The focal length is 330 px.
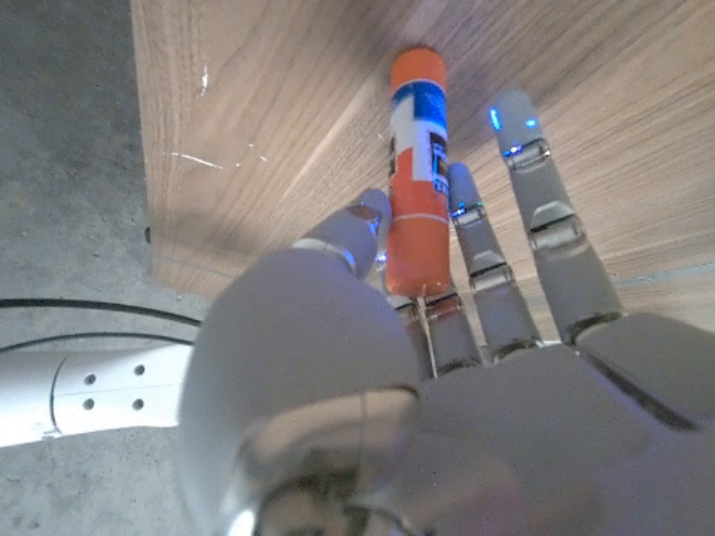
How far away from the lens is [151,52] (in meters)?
0.19

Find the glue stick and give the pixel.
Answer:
[417, 177]

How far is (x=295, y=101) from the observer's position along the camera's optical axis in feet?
0.66

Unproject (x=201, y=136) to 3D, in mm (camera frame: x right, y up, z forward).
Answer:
(-109, 85, 242)

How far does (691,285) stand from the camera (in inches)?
13.30

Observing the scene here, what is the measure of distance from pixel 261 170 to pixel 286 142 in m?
0.05

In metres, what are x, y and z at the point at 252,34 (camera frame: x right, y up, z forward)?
(-0.050, 0.103, 0.167)

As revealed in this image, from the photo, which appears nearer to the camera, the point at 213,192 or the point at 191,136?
the point at 191,136

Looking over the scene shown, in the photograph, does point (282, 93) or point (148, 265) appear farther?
point (148, 265)

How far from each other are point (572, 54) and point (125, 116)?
2.863 ft

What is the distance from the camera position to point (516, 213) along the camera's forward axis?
0.27m

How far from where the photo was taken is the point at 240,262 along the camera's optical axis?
48.8 cm

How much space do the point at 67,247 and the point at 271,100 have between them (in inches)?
26.60

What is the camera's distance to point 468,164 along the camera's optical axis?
22.4cm

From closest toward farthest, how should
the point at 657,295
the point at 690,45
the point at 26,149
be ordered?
the point at 690,45 < the point at 657,295 < the point at 26,149

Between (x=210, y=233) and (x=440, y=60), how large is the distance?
33.0 cm

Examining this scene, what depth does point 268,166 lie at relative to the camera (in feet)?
0.86

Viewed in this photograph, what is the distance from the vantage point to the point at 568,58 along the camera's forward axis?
0.494 ft
